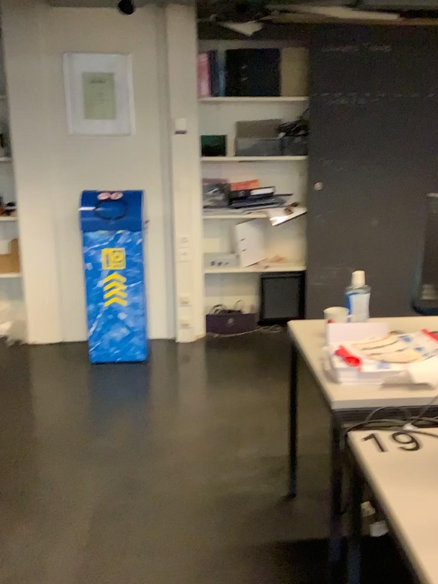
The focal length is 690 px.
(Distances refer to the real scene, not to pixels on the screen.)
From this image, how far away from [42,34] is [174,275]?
175 centimetres

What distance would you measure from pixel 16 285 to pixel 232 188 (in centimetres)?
162

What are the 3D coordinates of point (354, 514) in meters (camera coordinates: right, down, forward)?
(0.38, 0.62, 1.91)

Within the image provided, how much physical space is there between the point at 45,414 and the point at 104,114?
78.6 inches

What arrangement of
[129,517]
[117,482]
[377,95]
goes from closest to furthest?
[129,517]
[117,482]
[377,95]

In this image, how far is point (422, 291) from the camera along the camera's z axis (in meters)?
2.22

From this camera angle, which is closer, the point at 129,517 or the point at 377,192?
the point at 129,517

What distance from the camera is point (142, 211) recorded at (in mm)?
4534

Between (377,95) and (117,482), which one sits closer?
(117,482)

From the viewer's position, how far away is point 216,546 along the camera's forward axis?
2476 mm

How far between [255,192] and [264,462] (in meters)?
2.27

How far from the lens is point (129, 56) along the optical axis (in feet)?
14.5

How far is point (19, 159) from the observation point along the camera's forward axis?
14.8 ft

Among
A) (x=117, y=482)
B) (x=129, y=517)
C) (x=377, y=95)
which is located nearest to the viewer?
(x=129, y=517)

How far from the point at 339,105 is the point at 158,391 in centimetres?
227

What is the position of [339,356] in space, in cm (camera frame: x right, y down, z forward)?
(37, 20, 211)

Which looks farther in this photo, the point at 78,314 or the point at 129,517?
the point at 78,314

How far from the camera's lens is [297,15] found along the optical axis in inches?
165

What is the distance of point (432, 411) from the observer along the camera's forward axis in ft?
6.08

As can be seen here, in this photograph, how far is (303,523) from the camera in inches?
103

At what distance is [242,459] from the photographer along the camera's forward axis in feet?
10.2

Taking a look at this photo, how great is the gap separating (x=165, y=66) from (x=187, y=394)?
6.85 feet

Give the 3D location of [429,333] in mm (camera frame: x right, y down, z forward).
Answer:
(692, 138, 2230)
